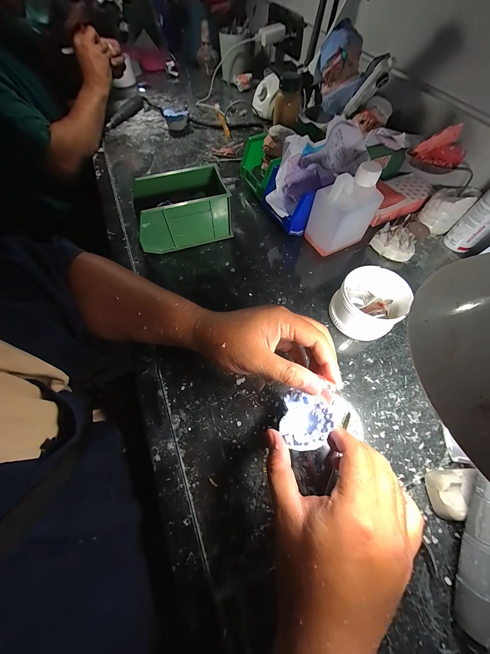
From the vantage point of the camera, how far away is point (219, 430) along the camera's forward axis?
29.0 centimetres

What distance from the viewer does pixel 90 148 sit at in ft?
1.910

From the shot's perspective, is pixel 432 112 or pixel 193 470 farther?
pixel 432 112

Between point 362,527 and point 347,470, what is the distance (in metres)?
0.035

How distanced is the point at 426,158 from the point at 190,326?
0.464 m

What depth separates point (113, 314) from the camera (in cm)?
27.7

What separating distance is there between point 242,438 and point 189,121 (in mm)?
814

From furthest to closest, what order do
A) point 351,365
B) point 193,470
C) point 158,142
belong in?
point 158,142 > point 351,365 > point 193,470

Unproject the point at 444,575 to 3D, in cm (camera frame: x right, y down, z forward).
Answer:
(20.1, 25.0, 22.9)

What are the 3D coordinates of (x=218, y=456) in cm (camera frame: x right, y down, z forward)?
(-3.2, 15.9, 27.8)

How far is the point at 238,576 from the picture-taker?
0.227 metres

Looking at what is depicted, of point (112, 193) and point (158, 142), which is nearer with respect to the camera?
point (112, 193)

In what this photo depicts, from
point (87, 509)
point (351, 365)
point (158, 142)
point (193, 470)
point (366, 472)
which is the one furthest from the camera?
point (158, 142)

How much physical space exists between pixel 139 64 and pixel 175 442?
4.487 ft

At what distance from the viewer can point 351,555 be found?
15.2 centimetres

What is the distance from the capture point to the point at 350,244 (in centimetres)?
41.9

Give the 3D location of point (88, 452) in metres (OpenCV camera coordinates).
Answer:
(-0.178, 0.142, 0.257)

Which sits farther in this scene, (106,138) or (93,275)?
(106,138)

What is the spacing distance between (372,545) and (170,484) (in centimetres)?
21.0

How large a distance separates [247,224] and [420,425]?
44.2 cm

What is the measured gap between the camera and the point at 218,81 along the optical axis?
2.642ft

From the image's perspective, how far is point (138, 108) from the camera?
0.692 meters

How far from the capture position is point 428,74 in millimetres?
421
